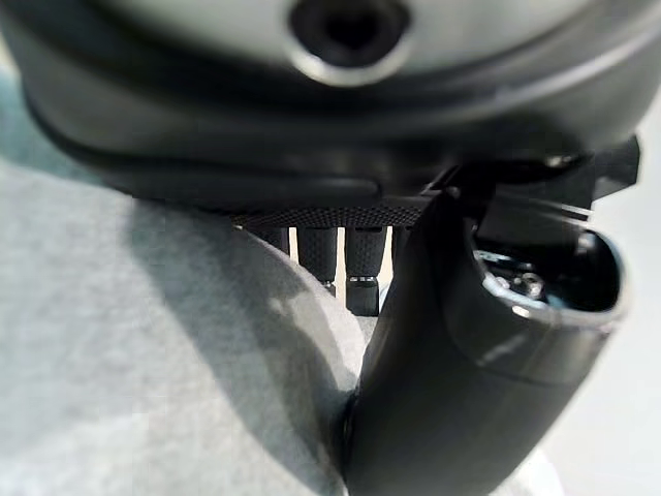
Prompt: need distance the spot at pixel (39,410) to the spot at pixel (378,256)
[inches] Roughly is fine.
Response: 4 in.

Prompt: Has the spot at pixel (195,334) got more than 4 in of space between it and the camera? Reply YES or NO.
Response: NO.

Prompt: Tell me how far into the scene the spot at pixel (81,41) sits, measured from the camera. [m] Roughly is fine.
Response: 0.04 m.

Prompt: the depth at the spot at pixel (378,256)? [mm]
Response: 135 mm.

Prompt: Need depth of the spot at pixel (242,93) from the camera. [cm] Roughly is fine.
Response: 4 cm.

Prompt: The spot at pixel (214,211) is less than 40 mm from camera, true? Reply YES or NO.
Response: NO.

